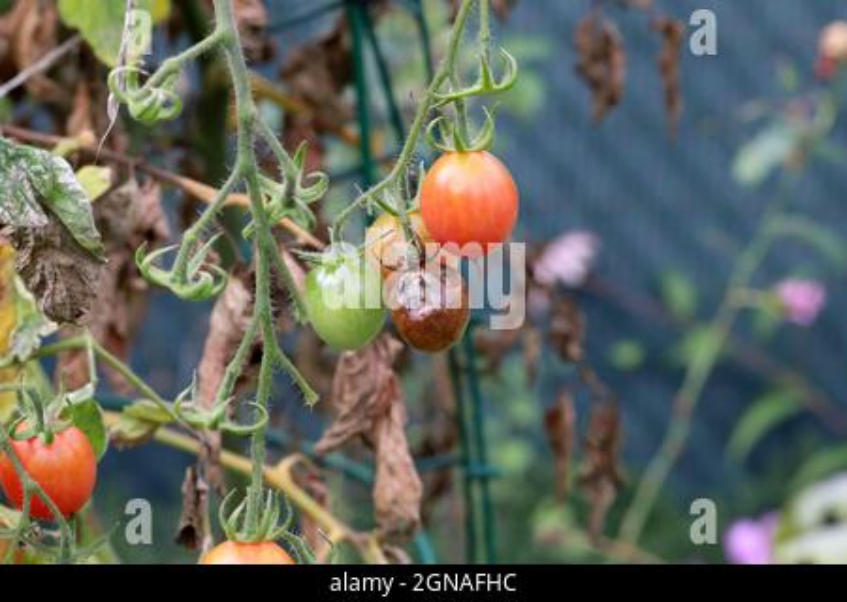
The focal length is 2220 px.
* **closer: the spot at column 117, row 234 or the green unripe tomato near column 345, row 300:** the green unripe tomato near column 345, row 300
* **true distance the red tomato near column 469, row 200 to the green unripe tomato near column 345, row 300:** 5.0 centimeters
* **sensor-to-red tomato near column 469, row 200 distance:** 69.2 centimeters
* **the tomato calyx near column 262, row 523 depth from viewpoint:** 68.1 centimeters
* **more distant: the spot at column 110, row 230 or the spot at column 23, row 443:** the spot at column 110, row 230
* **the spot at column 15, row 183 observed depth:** 71.8 centimeters
